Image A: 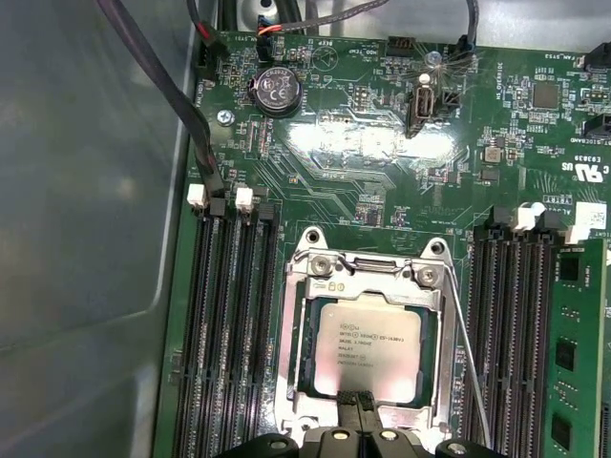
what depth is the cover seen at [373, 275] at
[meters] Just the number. 0.163
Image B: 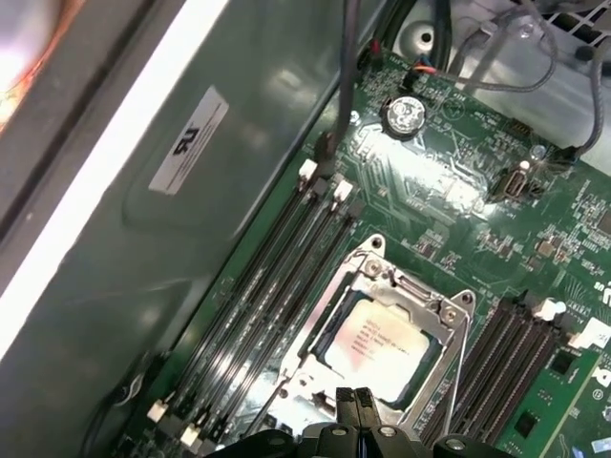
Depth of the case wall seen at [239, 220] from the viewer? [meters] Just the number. 0.194
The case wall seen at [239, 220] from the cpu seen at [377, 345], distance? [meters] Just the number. 0.094
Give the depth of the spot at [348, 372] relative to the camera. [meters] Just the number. 0.192
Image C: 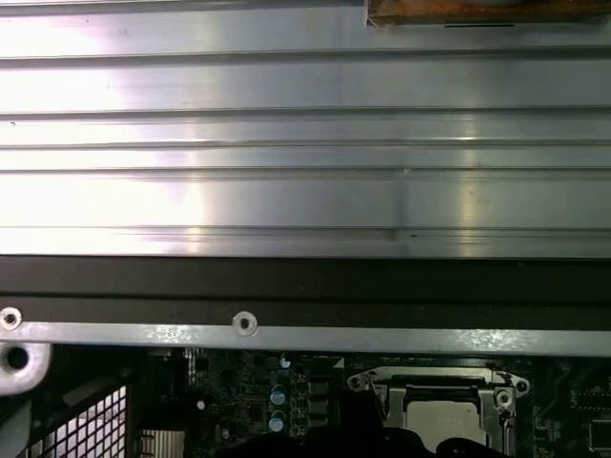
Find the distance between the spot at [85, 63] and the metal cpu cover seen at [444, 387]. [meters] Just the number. 0.315
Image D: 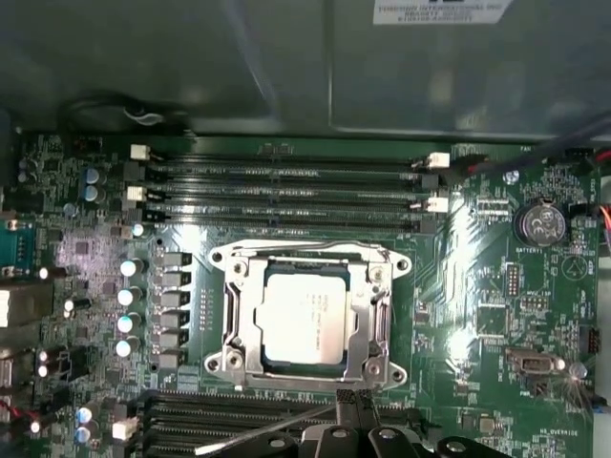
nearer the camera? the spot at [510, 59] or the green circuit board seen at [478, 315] spot at [510, 59]
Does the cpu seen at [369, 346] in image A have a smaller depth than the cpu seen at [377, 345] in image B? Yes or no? Yes
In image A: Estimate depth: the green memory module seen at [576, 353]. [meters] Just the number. 0.141
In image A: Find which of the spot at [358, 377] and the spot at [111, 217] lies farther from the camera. spot at [358, 377]
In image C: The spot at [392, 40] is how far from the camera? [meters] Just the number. 0.251
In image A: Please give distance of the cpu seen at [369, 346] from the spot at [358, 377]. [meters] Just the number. 0.014
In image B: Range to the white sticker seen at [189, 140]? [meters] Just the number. 0.099
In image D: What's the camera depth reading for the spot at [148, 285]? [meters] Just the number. 0.199
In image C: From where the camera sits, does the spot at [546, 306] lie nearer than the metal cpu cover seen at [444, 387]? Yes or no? Yes
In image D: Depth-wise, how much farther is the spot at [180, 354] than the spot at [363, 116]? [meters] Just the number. 0.028
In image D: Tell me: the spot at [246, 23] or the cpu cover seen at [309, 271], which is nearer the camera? spot at [246, 23]
